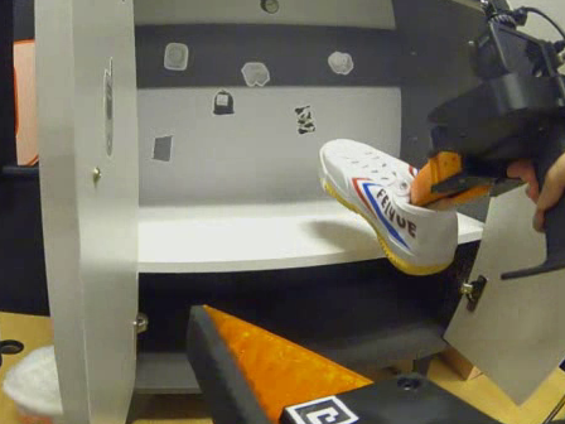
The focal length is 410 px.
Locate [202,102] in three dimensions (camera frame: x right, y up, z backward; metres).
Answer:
(-0.125, 0.199, -0.620)

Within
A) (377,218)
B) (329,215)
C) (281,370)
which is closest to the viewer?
(281,370)

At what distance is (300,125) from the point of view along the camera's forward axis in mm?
700

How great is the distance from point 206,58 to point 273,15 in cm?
15.2

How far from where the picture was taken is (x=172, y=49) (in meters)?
0.573

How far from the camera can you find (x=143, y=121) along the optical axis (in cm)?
59.3

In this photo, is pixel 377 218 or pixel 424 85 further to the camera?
pixel 424 85

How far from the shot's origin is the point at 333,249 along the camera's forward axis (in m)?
0.484

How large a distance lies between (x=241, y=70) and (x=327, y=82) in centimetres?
16.4

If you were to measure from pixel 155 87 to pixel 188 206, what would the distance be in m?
0.223

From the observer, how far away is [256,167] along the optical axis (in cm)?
69.3

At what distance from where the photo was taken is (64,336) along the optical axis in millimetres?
147

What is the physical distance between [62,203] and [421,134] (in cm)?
67.0

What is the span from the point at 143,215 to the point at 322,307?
1.179 feet

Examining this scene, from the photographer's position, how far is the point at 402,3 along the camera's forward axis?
653mm

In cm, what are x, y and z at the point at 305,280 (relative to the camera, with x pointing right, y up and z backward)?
(5.2, -14.6, -76.9)

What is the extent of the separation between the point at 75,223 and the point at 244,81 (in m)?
0.559

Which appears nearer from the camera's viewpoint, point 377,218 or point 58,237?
point 58,237

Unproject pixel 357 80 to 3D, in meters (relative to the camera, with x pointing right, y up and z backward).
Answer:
(0.155, 0.257, -0.714)

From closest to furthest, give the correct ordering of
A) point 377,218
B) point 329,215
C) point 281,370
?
point 281,370 < point 377,218 < point 329,215

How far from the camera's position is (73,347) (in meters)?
0.150

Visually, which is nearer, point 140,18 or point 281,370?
point 281,370

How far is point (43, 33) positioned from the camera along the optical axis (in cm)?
10.8
